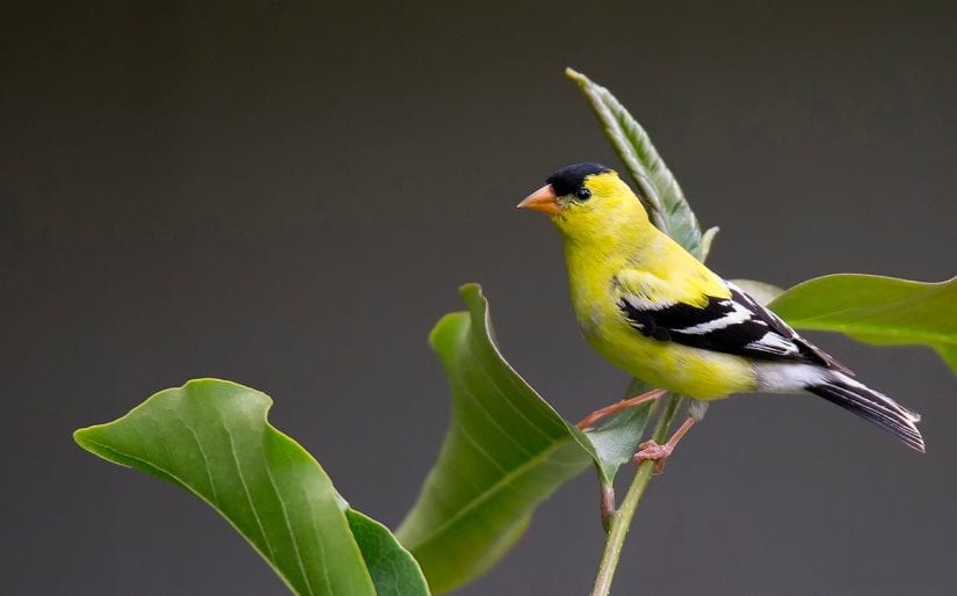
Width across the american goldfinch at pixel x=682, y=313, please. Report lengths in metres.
0.047 metres
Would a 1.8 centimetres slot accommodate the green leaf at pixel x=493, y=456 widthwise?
no
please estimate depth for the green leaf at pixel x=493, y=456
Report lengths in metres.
0.368 metres
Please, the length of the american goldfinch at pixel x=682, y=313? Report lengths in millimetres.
126 millimetres
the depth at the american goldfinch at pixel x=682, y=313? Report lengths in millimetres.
401 millimetres
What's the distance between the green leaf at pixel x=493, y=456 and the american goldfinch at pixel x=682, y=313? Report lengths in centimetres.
7.0 centimetres
